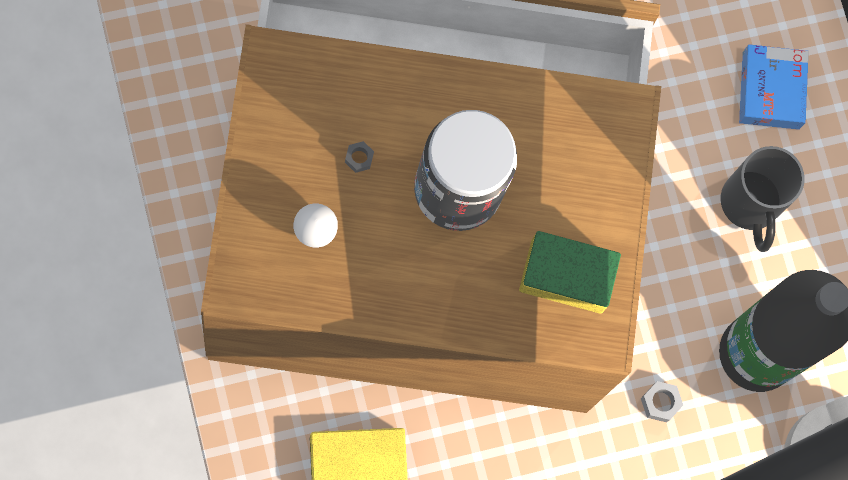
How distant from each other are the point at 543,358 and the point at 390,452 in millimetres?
269

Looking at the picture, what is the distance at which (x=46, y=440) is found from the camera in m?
3.067

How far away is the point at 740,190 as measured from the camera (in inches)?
88.95

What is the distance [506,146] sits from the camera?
6.323 feet

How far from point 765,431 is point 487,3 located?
0.570 metres

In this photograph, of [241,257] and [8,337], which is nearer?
[241,257]

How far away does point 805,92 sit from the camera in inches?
92.64

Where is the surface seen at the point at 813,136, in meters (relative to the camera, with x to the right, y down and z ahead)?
(0.443, -0.118, 2.373)

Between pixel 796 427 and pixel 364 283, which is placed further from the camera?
pixel 796 427

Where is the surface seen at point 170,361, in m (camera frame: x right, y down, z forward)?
(-0.378, 0.181, 3.109)

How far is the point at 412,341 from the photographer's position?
2.022 metres

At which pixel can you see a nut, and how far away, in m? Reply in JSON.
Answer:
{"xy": [362, 148], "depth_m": 2.050}

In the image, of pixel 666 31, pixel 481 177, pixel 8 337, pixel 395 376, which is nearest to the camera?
pixel 481 177

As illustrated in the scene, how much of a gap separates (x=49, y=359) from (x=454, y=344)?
122.2cm

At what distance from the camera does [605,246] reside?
2060 mm

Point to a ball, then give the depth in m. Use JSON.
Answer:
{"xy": [315, 225], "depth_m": 1.997}

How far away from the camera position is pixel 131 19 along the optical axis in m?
2.337

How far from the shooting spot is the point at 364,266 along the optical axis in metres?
2.035

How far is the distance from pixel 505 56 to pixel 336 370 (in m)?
0.380
